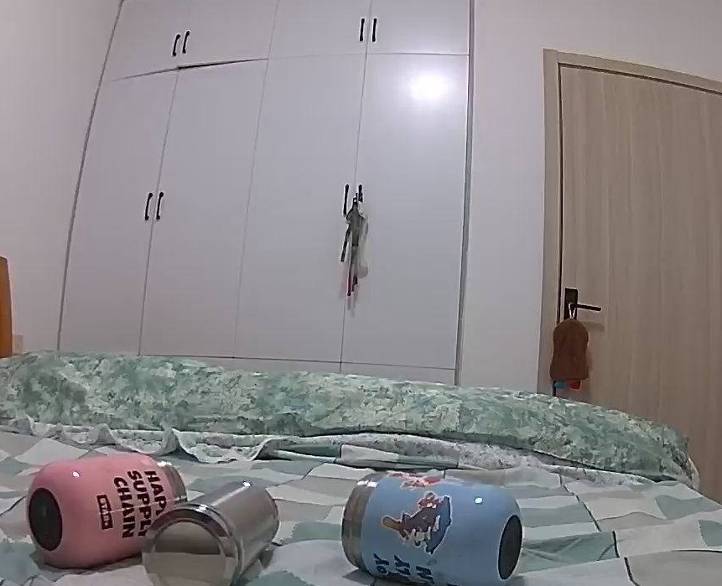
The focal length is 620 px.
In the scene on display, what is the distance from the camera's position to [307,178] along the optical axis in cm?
248.4

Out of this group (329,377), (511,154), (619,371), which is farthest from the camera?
(511,154)

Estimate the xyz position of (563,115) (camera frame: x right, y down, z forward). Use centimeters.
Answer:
(79.9, -76.1, 239.7)

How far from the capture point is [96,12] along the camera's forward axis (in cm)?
265.4

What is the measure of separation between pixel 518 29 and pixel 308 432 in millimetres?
2146

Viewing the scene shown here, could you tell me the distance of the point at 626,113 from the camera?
2367 mm

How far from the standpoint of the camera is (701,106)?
2331 mm

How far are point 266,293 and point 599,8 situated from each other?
1939mm

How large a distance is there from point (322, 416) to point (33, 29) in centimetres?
220.3

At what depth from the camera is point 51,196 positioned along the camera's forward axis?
8.166 ft

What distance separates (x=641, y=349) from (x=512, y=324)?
50.6 cm

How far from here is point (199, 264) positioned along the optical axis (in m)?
2.486

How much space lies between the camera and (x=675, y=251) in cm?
223.2

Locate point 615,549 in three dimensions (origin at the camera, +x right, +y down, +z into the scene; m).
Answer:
(0.220, 0.212, 0.470)

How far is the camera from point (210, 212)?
2521 millimetres

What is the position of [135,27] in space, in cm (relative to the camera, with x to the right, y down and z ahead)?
(-110.4, -139.3, 279.6)

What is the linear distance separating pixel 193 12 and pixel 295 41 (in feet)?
1.914

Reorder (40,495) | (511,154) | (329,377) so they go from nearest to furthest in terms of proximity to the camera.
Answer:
(40,495), (329,377), (511,154)

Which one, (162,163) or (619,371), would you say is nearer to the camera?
(619,371)

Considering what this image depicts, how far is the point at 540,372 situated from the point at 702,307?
71.7cm

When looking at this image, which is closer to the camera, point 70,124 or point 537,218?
point 537,218

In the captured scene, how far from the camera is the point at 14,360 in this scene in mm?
1433

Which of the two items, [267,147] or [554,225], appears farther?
[267,147]
